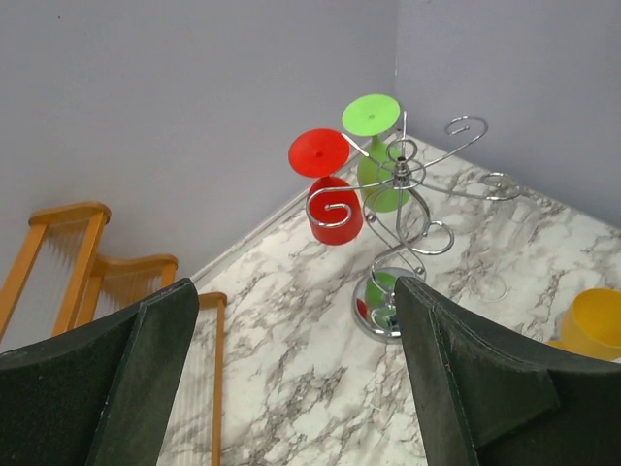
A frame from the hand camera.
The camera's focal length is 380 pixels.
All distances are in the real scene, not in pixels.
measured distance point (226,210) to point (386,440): 0.51 m
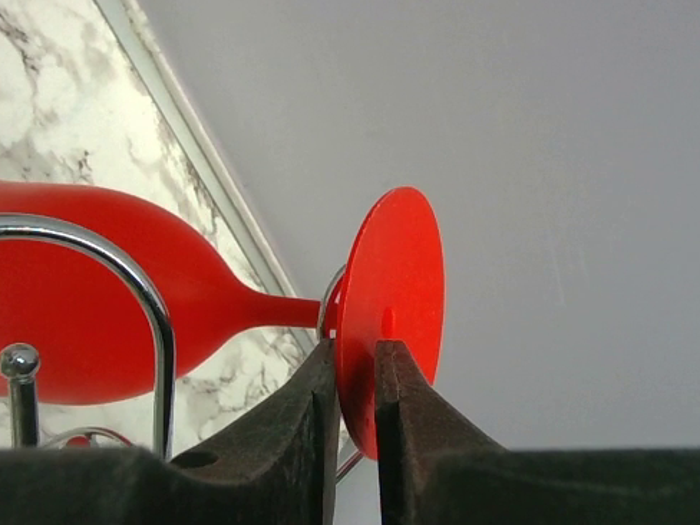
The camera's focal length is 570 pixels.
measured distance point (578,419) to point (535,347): 0.11 m
